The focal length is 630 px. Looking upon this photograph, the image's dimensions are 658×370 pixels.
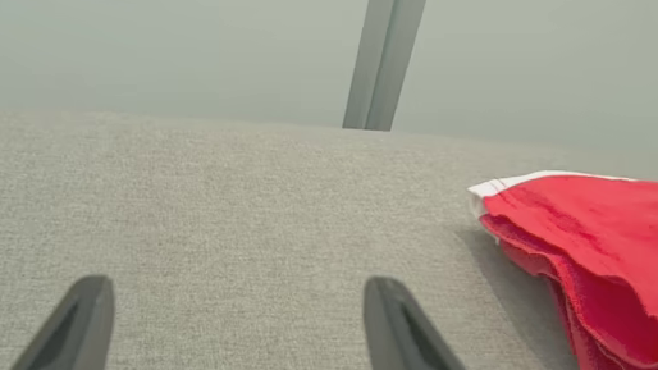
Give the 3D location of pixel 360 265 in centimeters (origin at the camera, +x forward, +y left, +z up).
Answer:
(31.7, -1.5, -4.1)

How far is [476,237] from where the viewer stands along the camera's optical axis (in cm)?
36.4

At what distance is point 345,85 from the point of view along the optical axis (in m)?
0.73

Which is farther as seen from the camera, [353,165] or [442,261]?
[353,165]

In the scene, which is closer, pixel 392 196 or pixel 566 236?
pixel 566 236

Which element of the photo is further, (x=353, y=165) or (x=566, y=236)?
(x=353, y=165)

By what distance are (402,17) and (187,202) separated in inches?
17.11

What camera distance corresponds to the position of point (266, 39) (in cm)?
68.2

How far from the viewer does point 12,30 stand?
62.3cm

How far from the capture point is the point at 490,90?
29.99 inches

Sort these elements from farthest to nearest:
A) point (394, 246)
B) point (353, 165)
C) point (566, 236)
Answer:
point (353, 165), point (394, 246), point (566, 236)

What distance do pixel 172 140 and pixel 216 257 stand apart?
137mm

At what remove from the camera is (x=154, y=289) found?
26.8cm

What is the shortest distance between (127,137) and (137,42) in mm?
290

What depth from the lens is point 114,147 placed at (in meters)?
0.39

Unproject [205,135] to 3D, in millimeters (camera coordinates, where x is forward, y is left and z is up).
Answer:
(426, 83, 34)

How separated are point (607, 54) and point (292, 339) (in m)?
0.63

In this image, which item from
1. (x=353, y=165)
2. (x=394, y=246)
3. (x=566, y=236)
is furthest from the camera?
(x=353, y=165)

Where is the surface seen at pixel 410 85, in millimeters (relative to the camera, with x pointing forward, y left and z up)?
(744, -88, 108)

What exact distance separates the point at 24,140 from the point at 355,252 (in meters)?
0.22

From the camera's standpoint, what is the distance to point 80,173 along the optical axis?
345 mm

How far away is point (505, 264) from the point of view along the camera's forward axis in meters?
0.34

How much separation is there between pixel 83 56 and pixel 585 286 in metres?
0.55
